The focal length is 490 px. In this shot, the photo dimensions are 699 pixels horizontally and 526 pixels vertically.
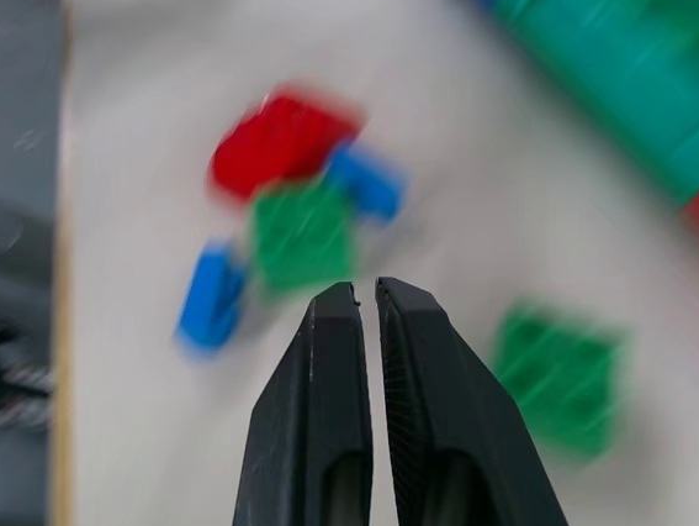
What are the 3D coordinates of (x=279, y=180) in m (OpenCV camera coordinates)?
(-0.026, -0.030, 0.177)

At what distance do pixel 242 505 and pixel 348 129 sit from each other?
159 millimetres

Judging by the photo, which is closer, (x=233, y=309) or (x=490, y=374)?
(x=490, y=374)

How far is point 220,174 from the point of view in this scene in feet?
0.609

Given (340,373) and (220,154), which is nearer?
(340,373)

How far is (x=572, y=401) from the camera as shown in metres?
0.133

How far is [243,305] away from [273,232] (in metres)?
0.037

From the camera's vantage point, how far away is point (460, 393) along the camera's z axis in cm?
6.6

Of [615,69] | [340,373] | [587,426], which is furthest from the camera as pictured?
[615,69]

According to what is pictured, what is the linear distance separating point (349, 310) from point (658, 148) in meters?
0.140

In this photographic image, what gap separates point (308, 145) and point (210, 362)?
87mm

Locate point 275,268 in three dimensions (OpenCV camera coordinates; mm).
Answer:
(-24, 2, 156)

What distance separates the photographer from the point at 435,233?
18.8 cm

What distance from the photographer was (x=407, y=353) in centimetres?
7.1

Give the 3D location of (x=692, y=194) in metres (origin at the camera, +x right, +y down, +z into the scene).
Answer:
(0.111, -0.022, 0.157)

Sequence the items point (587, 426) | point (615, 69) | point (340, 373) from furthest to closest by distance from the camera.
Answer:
point (615, 69) > point (587, 426) > point (340, 373)

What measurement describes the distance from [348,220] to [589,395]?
88mm

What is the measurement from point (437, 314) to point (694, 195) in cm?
12.7

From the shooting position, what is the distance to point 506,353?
5.59 inches

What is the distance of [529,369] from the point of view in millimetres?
138

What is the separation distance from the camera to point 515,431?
6.5cm

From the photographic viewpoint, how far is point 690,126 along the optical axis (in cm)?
15.3

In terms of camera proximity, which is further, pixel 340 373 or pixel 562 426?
pixel 562 426
